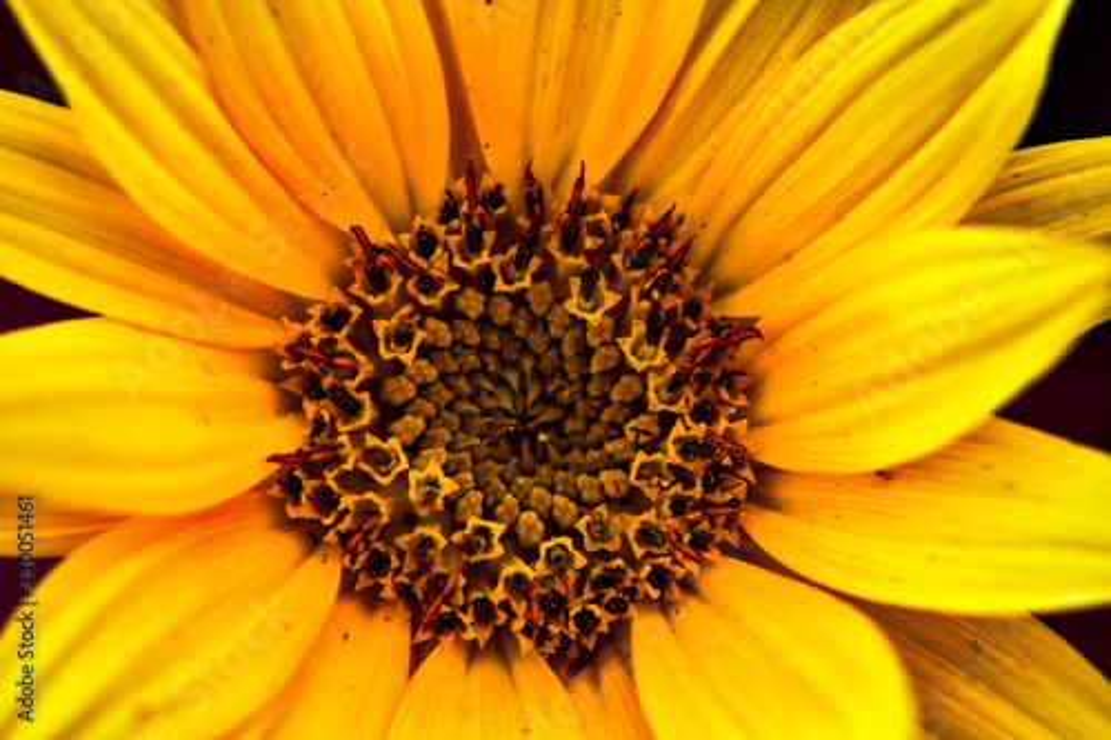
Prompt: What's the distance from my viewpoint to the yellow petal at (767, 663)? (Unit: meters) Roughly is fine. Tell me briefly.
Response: Roughly 0.10 metres from the viewpoint.

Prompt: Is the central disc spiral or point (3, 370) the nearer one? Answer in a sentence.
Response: That would be point (3, 370).

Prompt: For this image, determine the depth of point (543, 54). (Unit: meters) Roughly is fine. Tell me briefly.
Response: Roughly 0.11 metres.

